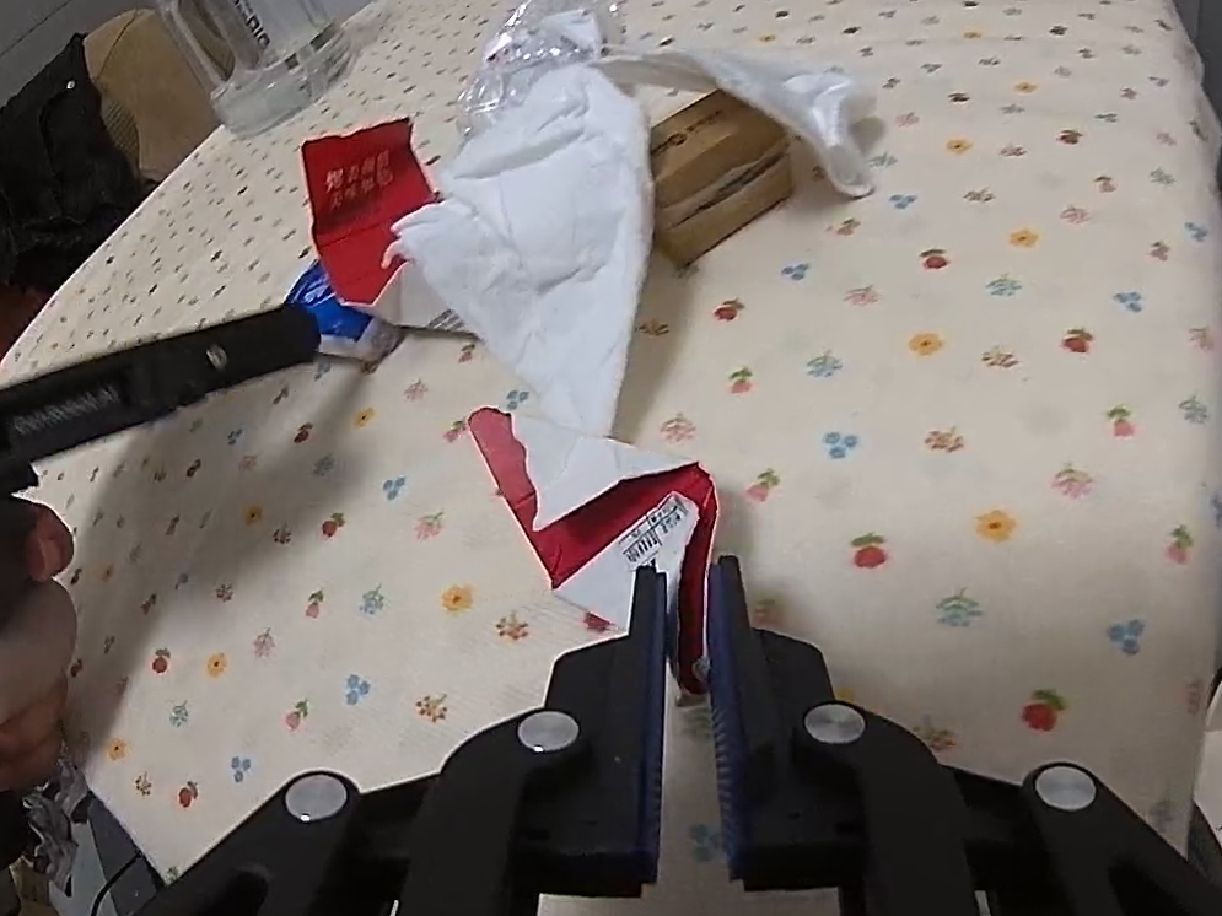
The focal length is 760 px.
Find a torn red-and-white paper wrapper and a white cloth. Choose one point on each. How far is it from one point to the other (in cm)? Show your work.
Torn red-and-white paper wrapper: at (366, 176), depth ~ 23.9 cm
White cloth: at (537, 236), depth ~ 19.4 cm
Difference across the image ~ 7.8 cm
Depth difference = 23.9 - 19.4 = 4.5 cm
Straight-line distance = sqrt(difference across the image**2 + depth difference**2) = sqrt(7.8**2 + 4.5**2) = 9.0 cm
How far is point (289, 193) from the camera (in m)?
0.368
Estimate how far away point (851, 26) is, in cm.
29.8
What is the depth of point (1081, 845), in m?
0.055
